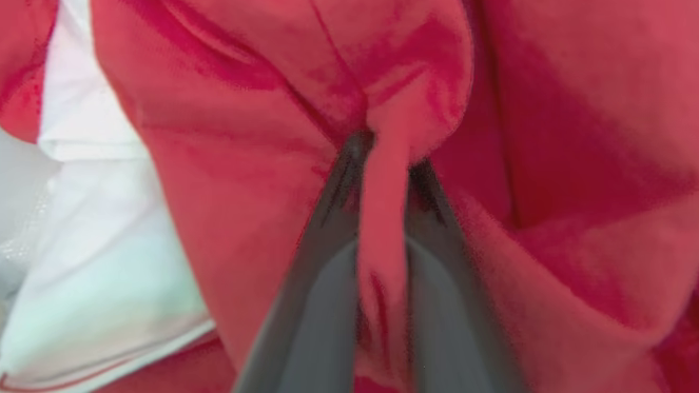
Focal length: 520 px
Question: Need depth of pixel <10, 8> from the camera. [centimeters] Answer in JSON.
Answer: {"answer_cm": 11.3}

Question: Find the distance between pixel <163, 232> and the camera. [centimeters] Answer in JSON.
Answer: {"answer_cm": 10.6}

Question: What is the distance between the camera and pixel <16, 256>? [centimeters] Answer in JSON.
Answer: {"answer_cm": 15.1}

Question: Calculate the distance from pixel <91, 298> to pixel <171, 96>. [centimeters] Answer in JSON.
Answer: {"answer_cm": 4.2}

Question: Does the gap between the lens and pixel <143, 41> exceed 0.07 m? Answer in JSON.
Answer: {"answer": true}

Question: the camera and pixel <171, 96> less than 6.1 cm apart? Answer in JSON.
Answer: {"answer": false}

